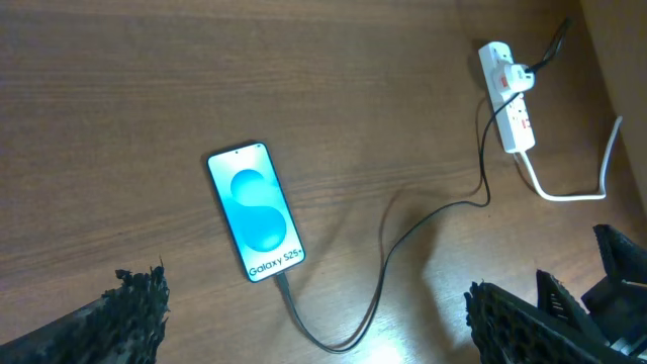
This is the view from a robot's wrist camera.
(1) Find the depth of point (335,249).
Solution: 43.8cm.
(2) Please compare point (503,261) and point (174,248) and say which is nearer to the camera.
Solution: Point (174,248).
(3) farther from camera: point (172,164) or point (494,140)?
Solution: Point (494,140).
